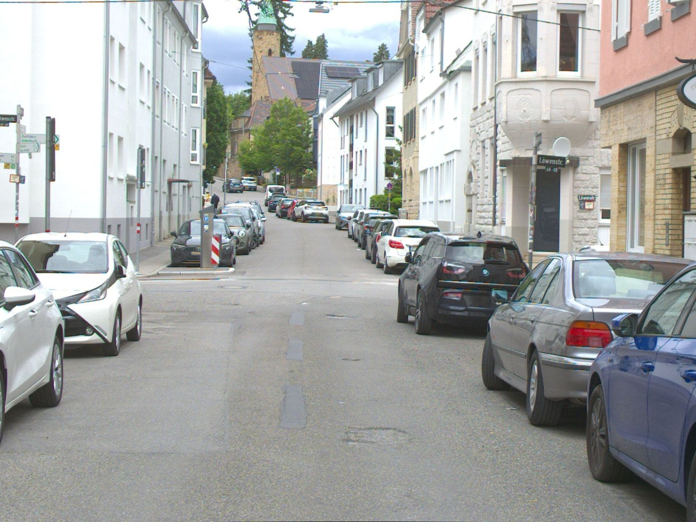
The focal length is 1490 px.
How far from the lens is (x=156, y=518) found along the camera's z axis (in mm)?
7939

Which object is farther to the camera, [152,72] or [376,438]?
[152,72]

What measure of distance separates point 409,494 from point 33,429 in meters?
3.78

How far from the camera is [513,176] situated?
44.6 metres

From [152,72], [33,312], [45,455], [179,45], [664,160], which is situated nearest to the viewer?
[45,455]

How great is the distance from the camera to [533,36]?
132 ft

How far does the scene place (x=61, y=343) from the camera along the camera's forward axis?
12.2m

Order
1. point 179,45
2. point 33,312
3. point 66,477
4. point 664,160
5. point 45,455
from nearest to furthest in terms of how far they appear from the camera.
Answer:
1. point 66,477
2. point 45,455
3. point 33,312
4. point 664,160
5. point 179,45

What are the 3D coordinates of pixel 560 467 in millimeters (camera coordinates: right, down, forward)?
(1433, 1381, 10038)

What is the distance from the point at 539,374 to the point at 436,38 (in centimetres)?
5894

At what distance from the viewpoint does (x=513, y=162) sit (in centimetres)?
4502

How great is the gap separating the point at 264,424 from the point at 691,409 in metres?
5.18

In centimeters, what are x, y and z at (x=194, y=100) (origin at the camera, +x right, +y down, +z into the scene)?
(-702, -729, 6802)

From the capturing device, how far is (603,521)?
815 cm

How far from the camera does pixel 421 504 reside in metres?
8.51

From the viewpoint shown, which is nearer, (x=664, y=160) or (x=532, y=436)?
(x=532, y=436)

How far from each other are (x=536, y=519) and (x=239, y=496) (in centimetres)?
175

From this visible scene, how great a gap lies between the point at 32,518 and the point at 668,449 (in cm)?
334

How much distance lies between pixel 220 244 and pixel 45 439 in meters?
29.8

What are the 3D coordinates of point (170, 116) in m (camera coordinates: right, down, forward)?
(-6.89, -5.56, 57.81)

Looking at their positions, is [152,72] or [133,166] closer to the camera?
[133,166]

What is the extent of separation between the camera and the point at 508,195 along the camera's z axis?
4515 centimetres

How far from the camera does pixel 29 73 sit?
1597 inches
